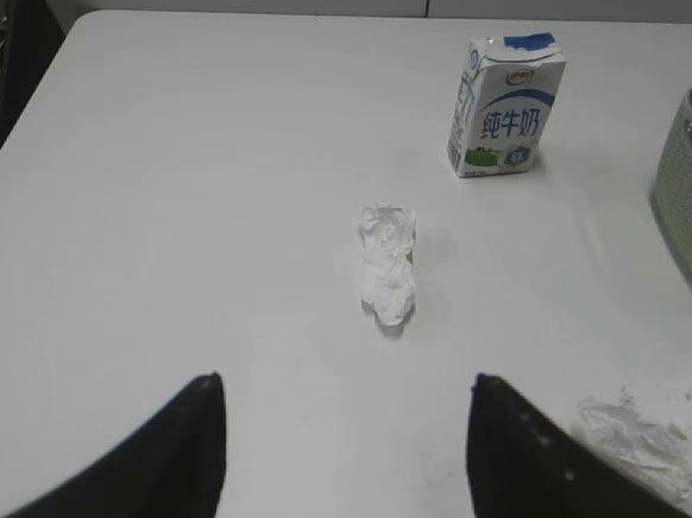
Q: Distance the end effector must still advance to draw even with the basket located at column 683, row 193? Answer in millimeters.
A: 308 mm
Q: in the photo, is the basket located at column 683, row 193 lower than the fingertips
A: no
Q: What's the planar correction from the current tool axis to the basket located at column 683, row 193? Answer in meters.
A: right: 0.243 m, down: 0.031 m
